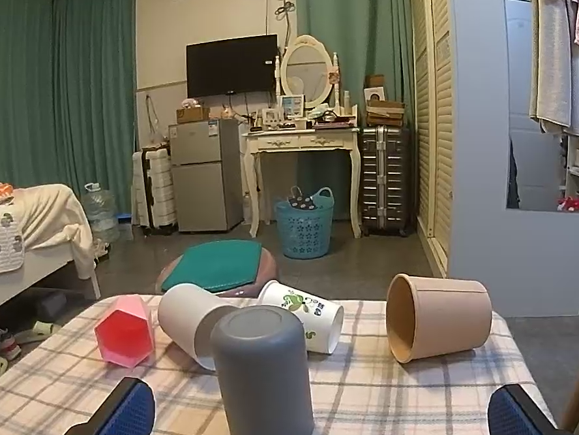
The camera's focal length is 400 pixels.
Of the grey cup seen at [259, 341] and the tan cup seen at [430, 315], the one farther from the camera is the tan cup.
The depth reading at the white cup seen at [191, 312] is 0.391m.
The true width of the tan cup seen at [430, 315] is 0.074m.
